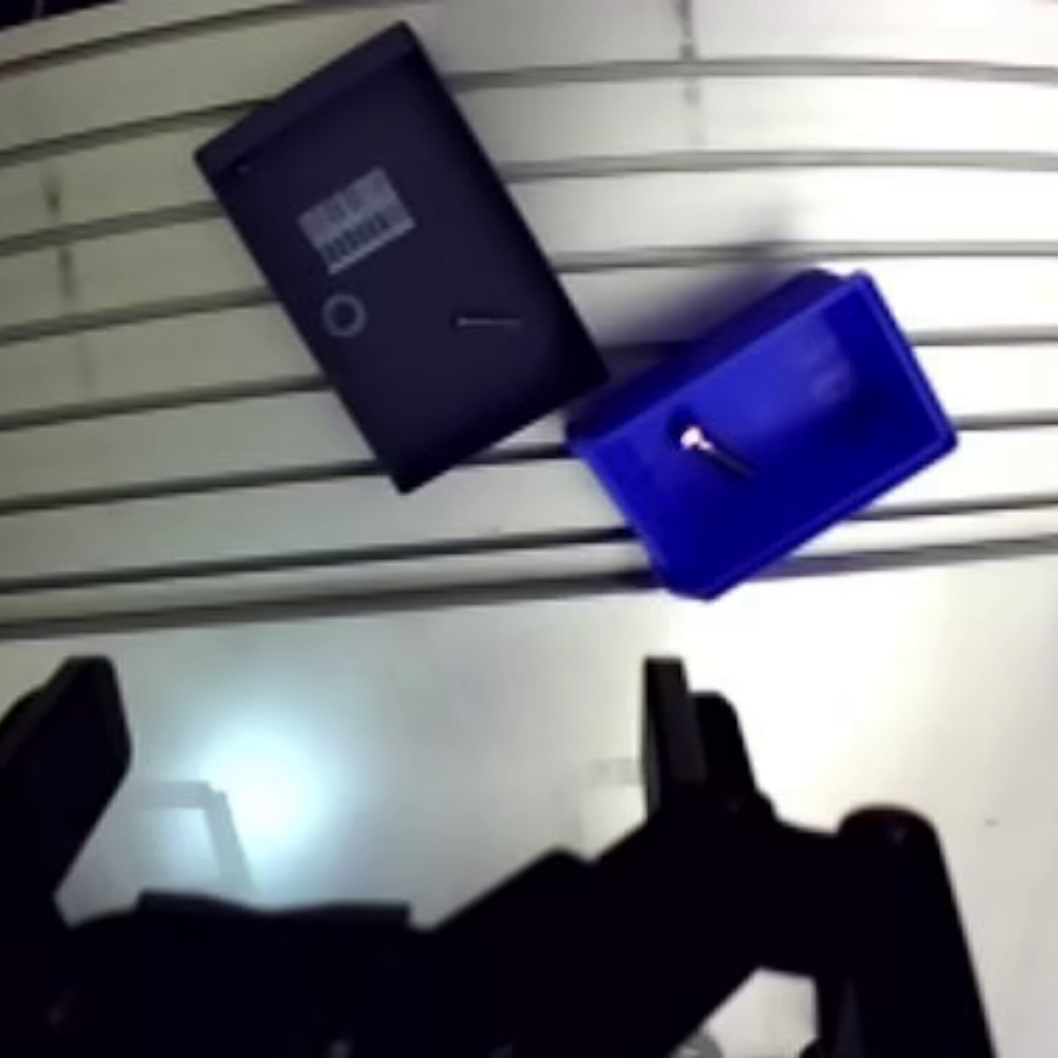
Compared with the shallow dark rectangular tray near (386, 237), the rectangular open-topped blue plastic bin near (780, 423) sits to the right in the photo.
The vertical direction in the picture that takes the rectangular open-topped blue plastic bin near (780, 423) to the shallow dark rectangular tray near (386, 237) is up.
